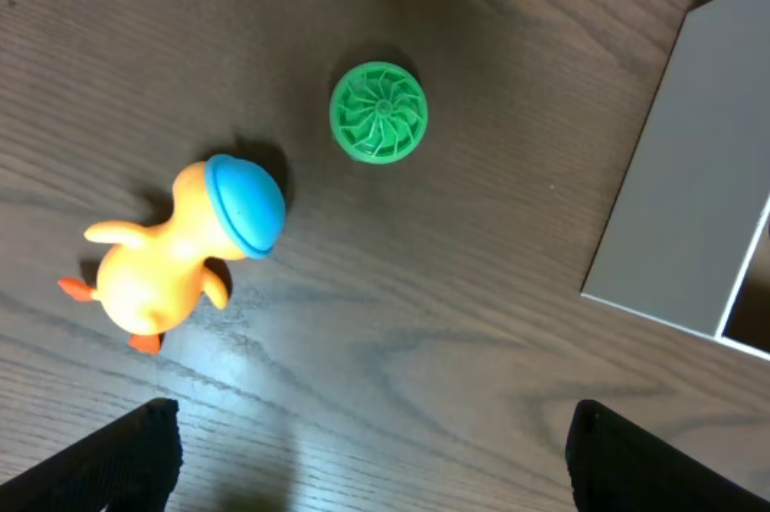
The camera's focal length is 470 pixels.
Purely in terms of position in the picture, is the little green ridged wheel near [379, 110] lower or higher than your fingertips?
In the picture, the little green ridged wheel near [379, 110] appears higher than the fingertips.
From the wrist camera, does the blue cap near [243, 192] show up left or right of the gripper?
I'd say left.
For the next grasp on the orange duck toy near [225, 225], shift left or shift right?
For the orange duck toy near [225, 225], it's left.
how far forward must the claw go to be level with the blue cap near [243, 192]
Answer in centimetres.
Looks like 13.7 centimetres.
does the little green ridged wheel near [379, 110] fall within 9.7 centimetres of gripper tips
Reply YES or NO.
NO
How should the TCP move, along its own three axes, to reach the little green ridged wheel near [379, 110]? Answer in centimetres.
It's 0.7 centimetres to the right, 3.6 centimetres up and 17.7 centimetres forward.
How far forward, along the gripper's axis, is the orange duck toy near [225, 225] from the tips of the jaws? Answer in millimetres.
It's 127 millimetres.
